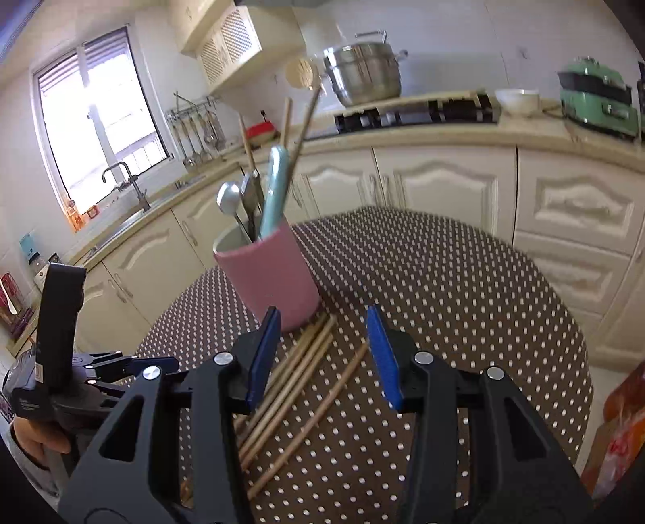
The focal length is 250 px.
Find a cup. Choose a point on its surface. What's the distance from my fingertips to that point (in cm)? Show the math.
Where the fingertips would meet: at (326, 318), depth ≈ 12.9 cm
Cup: at (267, 271), depth ≈ 22.3 cm
Forward = object depth − fingertip depth = 22.3 − 12.9 = 9.4 cm
Right of the fingertips ≈ -5.3 cm
Down from the fingertips ≈ -1.6 cm
Straight-line distance = √(forward² + right² + down²) = √(9.4² + (-5.3)² + (-1.6)²) = 10.9 cm
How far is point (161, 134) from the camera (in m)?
1.353
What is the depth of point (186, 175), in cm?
149.1
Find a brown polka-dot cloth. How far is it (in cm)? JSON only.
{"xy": [473, 302], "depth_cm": 20.8}
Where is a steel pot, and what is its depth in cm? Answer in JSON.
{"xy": [363, 73], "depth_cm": 72.9}
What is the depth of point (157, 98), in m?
1.200
